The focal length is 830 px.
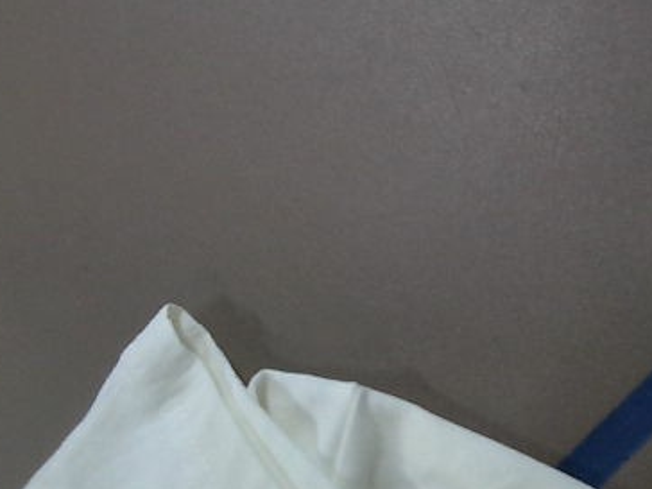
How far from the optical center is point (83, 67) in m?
0.276

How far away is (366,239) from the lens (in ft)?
0.733

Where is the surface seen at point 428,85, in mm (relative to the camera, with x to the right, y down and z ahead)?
(28, -44, 227)

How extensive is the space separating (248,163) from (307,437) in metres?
0.081

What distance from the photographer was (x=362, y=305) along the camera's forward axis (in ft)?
0.720

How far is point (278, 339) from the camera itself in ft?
0.743

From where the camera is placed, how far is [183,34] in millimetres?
263

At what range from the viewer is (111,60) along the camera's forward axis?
0.272m

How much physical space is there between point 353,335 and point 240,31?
0.102 m

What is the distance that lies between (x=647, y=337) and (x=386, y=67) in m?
0.103

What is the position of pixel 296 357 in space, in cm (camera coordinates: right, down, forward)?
(-0.8, 3.0, 22.3)

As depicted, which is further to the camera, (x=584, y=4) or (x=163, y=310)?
(x=163, y=310)

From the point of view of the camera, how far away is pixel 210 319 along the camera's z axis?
0.236 meters

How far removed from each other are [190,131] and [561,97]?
110mm

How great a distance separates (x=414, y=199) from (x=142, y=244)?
0.276 feet

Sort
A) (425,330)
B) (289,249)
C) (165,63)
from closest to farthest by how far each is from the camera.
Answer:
1. (425,330)
2. (289,249)
3. (165,63)

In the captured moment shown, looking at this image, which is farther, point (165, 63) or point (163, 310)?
point (165, 63)

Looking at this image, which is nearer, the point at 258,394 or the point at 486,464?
the point at 486,464

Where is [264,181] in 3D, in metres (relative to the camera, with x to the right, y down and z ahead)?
(-0.018, -0.018, 0.240)

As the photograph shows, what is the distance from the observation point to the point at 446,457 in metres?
0.196

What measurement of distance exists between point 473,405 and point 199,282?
0.087 meters

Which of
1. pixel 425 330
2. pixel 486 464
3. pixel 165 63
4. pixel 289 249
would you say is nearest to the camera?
pixel 486 464

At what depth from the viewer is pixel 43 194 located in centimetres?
27.0
